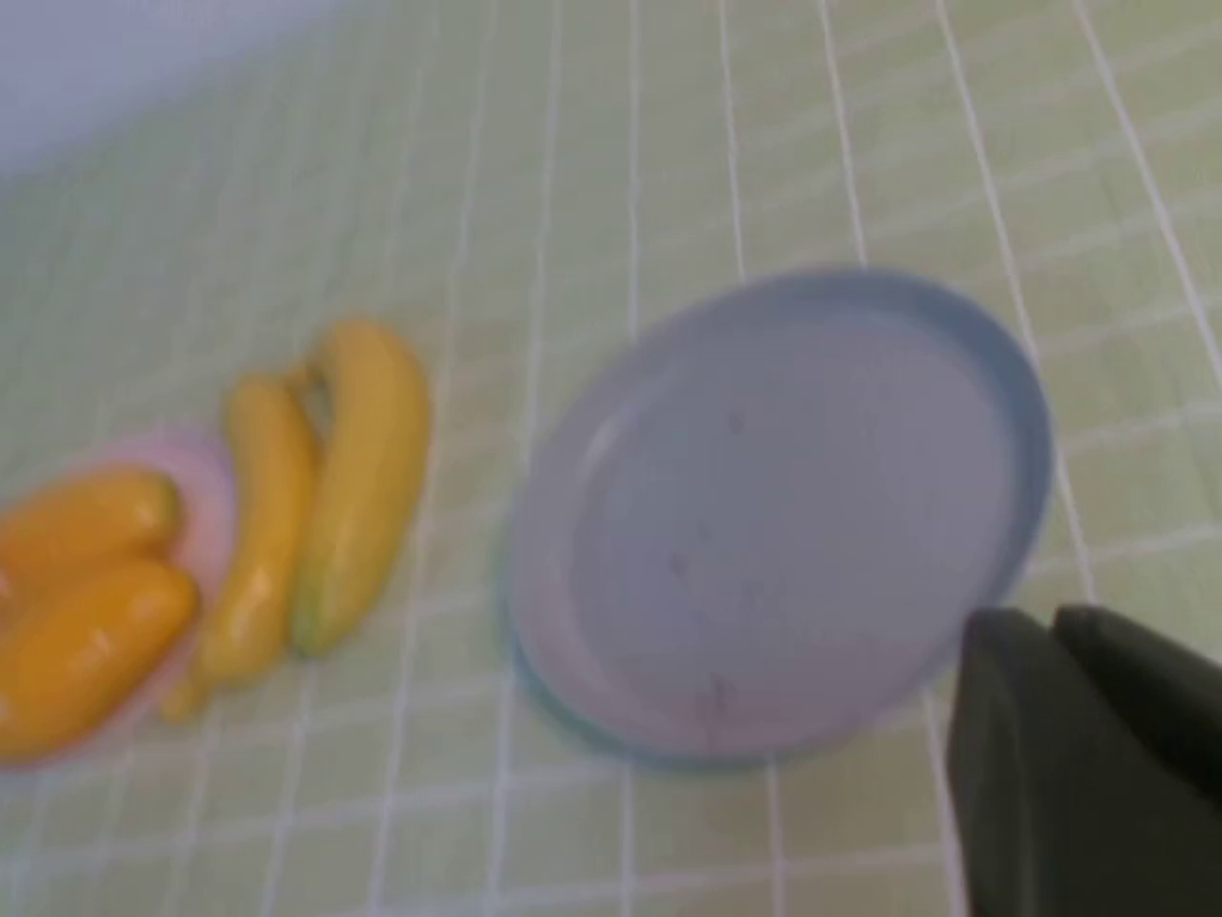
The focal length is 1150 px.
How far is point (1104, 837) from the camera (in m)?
0.07
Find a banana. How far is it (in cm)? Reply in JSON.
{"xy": [375, 453], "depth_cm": 49.2}
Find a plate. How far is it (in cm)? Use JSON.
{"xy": [766, 524], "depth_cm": 39.9}
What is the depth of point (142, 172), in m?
0.87
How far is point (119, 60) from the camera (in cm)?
83.0
